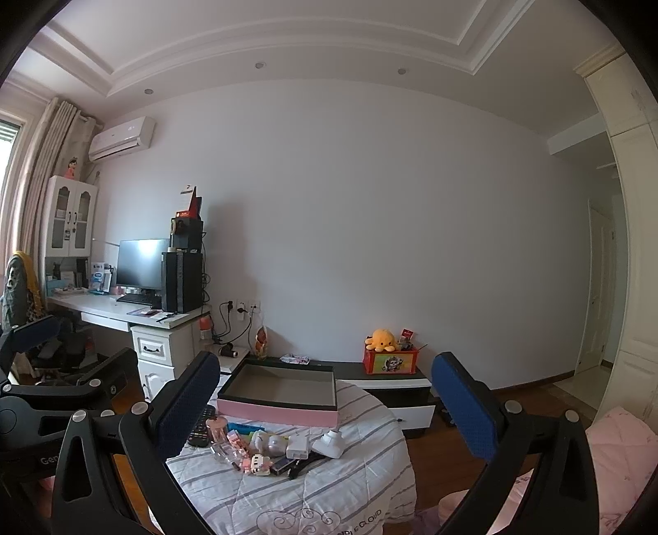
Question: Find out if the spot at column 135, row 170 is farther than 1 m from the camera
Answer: Yes.

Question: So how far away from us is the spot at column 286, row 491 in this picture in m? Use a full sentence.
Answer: The spot at column 286, row 491 is at a depth of 0.29 m.

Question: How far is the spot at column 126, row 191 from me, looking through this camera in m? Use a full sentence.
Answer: The spot at column 126, row 191 has a depth from the camera of 1.62 m.

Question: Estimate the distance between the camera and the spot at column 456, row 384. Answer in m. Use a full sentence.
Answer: The spot at column 456, row 384 lies at roughly 0.08 m from the camera.

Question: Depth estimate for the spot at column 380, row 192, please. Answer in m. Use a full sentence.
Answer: The camera sees the spot at column 380, row 192 at a depth of 1.62 m.

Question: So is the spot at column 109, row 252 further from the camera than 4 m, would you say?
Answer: No.

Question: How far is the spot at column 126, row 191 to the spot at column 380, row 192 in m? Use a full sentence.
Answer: The distance of the spot at column 126, row 191 from the spot at column 380, row 192 is about 2.12 m.

